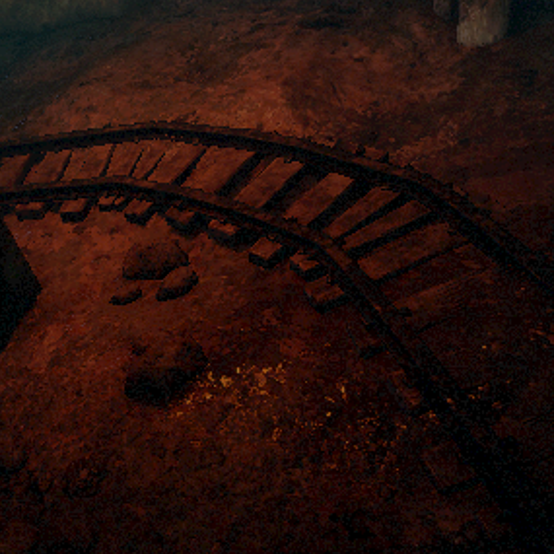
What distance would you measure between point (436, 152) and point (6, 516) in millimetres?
3515

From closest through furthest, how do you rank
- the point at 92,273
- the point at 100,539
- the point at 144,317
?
the point at 100,539 → the point at 144,317 → the point at 92,273

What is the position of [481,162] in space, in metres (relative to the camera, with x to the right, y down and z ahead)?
(1.23, -0.70, 4.37)

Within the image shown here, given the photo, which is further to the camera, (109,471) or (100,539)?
(109,471)

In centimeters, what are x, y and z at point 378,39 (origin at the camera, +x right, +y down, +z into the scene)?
(76, -190, 554)

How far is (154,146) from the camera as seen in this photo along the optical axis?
4.94 meters

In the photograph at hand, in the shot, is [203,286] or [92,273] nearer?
[203,286]

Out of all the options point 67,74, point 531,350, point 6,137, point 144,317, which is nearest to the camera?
point 531,350

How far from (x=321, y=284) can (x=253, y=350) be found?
553 mm

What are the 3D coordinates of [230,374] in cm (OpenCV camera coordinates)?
(-25, 51, 321)

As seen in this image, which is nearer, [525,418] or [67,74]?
[525,418]

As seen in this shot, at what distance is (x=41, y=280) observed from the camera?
4045mm

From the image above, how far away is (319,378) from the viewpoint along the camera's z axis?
3.20 meters

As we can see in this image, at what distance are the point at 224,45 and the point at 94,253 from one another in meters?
2.79

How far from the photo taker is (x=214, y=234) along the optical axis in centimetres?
411

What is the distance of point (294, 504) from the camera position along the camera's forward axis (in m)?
2.72

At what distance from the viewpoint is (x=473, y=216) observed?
364cm

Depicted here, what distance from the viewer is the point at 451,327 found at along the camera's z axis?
3.22 metres

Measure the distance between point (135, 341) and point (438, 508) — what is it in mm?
1702

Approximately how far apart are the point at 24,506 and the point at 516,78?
4.31 meters

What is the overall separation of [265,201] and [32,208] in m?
1.85

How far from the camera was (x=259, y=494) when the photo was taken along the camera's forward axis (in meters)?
2.74

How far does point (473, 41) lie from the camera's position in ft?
17.5
